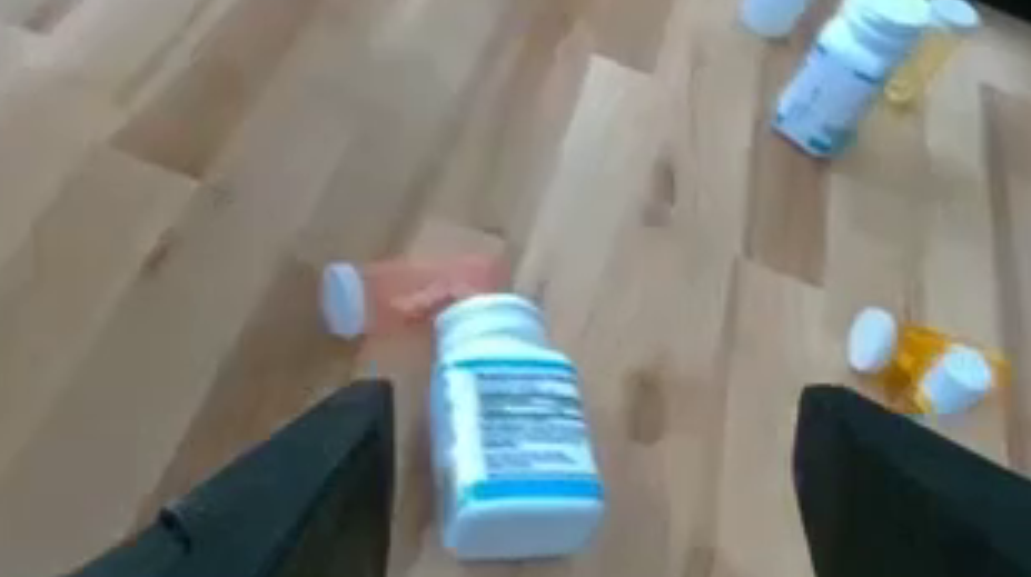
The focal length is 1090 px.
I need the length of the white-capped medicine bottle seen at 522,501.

About 90 millimeters.

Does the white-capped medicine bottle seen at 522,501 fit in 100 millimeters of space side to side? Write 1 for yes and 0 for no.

1

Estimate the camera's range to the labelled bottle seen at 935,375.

About 379 millimeters.

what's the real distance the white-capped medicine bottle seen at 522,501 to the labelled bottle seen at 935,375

About 156 millimeters.

